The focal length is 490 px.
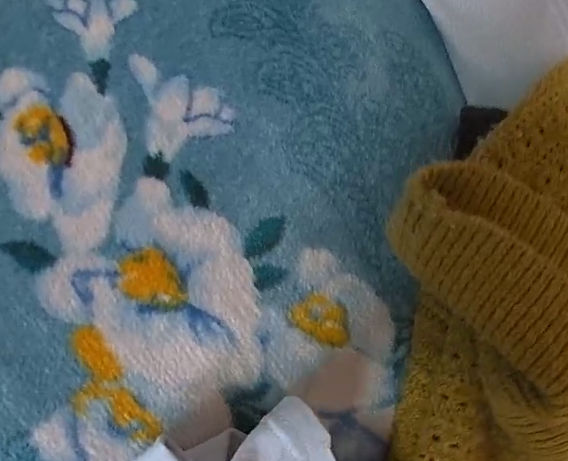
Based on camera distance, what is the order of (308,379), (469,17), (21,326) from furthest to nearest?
(469,17) → (308,379) → (21,326)

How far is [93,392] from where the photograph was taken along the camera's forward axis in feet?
0.481

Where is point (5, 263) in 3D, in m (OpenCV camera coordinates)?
(-0.089, 0.003, 0.139)

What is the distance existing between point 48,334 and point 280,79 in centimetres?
13.4

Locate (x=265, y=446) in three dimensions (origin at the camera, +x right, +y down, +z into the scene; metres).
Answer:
(-0.008, 0.070, 0.151)

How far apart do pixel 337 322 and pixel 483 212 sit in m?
0.077

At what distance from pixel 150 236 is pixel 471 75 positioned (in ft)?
0.680

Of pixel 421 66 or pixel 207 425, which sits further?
pixel 421 66

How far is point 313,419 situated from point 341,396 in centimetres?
3.8

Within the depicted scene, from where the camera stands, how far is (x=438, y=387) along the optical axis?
0.197 metres

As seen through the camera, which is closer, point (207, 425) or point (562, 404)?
point (562, 404)

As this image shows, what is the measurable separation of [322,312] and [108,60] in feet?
0.437

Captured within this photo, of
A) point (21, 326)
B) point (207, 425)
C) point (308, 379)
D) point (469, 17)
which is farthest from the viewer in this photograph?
point (469, 17)

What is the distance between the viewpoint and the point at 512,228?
0.530 ft

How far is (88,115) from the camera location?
16.1cm

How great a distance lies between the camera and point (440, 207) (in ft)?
0.511

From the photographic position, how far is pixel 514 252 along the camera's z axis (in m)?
0.152

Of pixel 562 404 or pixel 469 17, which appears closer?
pixel 562 404

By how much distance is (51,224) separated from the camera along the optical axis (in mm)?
149

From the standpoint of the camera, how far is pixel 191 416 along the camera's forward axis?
0.163 m

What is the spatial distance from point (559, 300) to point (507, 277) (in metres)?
0.020

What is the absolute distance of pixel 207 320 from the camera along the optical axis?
0.570ft

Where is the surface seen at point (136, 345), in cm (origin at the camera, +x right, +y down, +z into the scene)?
(-5.1, 3.5, 15.8)
